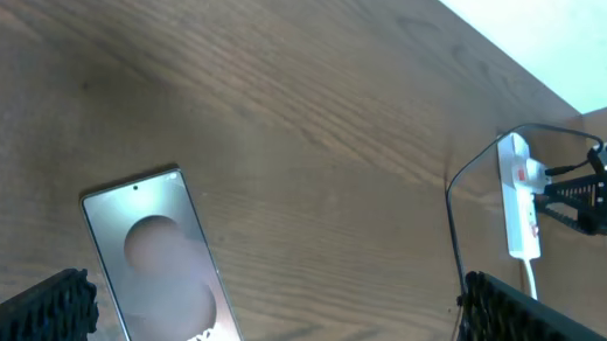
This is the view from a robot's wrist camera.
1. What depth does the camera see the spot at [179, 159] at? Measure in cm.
31.3
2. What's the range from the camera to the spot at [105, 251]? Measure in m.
0.261
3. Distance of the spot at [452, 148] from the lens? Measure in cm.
57.5
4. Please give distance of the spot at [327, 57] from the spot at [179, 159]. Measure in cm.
23.0
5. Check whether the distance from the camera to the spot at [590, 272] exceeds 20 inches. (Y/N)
Y
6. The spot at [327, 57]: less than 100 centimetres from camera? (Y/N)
Y
